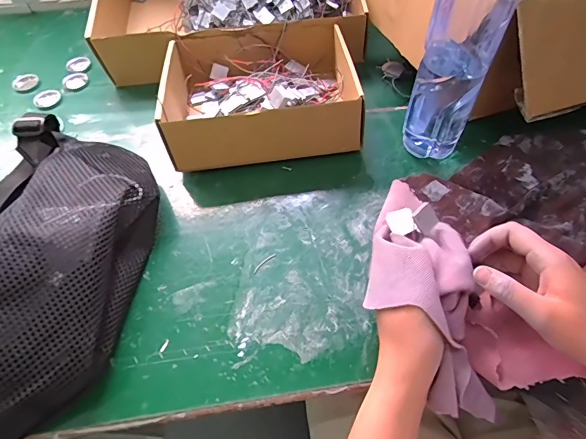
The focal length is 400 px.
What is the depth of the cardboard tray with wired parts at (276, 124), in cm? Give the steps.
Opposite edges: (154, 113), (362, 85)
Physical size ≈ 24.3 cm
Apparent size = √((362 − 154)² + (113 − 85)²) = 210 px
Distance = focal length × physical size ÷ apparent size = 400 × 24.3 ÷ 210 = 46.3 cm
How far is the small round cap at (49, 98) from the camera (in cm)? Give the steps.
Opposite edges: (33, 104), (62, 94)
Physical size ≈ 3.9 cm
Apparent size = √((62 − 33)² + (104 − 94)²) = 31 px
Distance = focal length × physical size ÷ apparent size = 400 × 3.9 ÷ 31 = 50.3 cm
